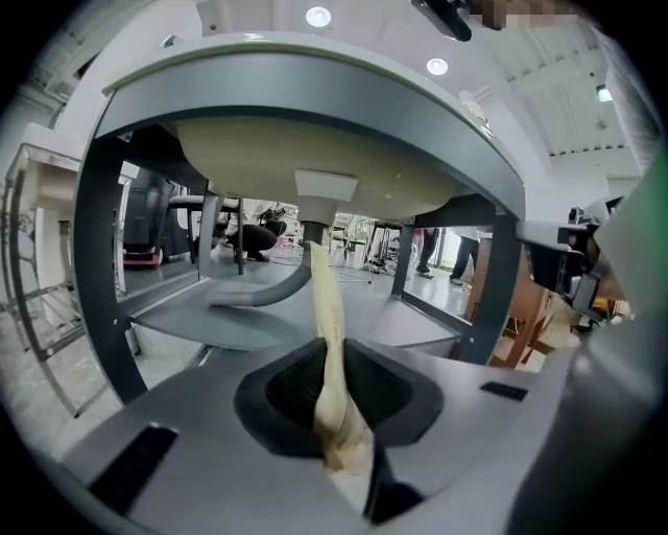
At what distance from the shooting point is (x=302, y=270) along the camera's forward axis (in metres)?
0.283

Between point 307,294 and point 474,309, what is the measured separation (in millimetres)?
855

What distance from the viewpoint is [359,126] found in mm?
111

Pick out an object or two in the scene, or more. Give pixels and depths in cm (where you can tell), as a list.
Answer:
- grey shelf (230,320): 23.3 cm
- grey drain pipe (265,293): 27.1 cm
- wooden utensil (326,304)
- basin (312,157): 15.7 cm

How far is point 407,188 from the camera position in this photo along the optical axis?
198 mm

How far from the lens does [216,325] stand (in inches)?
8.21

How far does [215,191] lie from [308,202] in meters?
0.326

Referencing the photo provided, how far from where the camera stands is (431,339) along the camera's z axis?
0.253 metres

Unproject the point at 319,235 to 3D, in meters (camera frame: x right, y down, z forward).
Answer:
(-0.026, -0.053, 0.279)

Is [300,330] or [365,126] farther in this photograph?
[300,330]

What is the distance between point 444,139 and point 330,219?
0.654 ft

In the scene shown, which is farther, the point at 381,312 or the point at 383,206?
the point at 381,312

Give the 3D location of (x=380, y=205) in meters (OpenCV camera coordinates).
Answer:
(0.079, -0.103, 0.257)

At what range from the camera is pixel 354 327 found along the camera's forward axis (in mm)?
282

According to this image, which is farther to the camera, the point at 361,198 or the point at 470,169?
the point at 361,198

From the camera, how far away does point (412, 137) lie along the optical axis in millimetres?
116

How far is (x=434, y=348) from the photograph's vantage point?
247mm

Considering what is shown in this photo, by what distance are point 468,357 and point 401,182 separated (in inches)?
13.83
